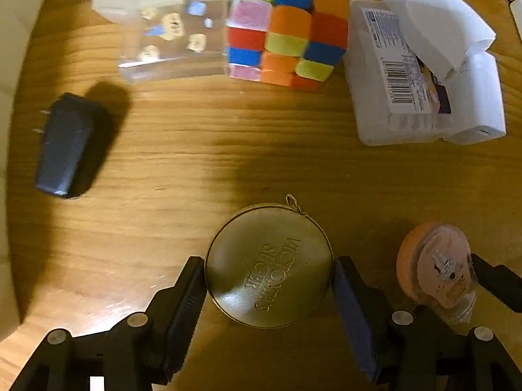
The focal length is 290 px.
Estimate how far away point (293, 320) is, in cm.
11.1
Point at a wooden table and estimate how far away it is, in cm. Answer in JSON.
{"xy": [220, 167], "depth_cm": 15.7}
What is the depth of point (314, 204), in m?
0.161
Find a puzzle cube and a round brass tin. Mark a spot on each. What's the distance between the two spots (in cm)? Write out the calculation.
Puzzle cube: pixel (288, 22), depth: about 11.0 cm
Round brass tin: pixel (269, 266), depth: about 10.8 cm
Difference in the image plane: about 10.3 cm
Depth difference = 11.0 - 10.8 = 0.2 cm
Total distance = sqrt(difference in the image plane^2 + depth difference^2) = sqrt(10.3^2 + 0.2^2) = 10.3 cm
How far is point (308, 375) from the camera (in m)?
0.156
